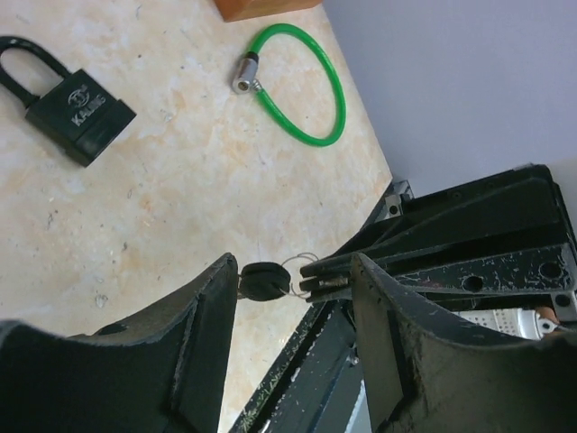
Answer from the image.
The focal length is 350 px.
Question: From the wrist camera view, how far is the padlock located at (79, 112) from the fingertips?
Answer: 194 millimetres

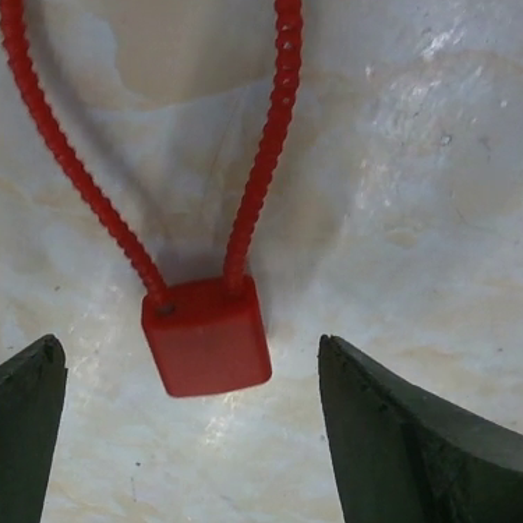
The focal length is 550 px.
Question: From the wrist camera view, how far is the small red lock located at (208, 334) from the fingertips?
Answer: 6 millimetres

